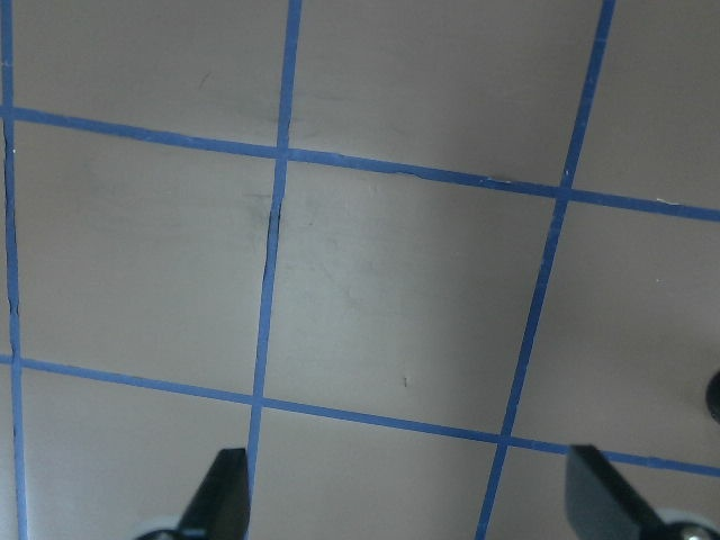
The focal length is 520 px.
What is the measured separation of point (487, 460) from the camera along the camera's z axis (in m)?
0.506

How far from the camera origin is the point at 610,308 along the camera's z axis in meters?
0.460

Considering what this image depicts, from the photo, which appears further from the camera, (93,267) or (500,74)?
(93,267)

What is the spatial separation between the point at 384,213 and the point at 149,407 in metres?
0.302

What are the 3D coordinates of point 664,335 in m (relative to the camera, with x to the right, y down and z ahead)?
(0.267, 0.059, 0.463)

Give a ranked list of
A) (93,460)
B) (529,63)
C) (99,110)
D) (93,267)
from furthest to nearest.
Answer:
(93,460), (93,267), (99,110), (529,63)

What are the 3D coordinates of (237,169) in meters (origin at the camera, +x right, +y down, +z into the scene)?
(-0.110, -0.086, 0.449)

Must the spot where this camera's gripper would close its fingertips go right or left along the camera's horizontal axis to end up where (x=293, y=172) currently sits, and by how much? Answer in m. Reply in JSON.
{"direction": "left", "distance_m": 0.074}

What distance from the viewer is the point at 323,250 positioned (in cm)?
46.3

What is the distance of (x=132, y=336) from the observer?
0.495 meters

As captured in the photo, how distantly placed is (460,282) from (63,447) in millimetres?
435

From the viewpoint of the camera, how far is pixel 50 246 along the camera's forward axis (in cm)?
47.7

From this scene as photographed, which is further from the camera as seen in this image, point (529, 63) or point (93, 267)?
point (93, 267)

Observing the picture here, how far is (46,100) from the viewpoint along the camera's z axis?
444 mm

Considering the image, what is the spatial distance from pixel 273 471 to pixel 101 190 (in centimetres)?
31.5

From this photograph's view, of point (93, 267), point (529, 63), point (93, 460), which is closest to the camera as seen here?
point (529, 63)

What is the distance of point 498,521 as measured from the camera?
0.523m

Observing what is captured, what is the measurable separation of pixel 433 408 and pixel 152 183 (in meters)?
0.329

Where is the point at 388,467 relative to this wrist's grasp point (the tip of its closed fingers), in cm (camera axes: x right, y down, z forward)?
(1.1, 13.8, 35.4)

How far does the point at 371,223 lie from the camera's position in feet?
1.488

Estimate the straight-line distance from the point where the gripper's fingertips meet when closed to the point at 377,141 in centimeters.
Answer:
32.2

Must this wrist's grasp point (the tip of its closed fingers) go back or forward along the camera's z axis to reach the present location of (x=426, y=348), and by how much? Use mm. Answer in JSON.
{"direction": "forward", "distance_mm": 320}

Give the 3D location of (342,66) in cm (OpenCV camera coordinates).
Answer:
(-1.8, -16.4, 42.3)

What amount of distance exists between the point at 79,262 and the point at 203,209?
0.131 metres

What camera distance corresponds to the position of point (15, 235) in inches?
18.78

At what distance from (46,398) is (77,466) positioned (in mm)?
79
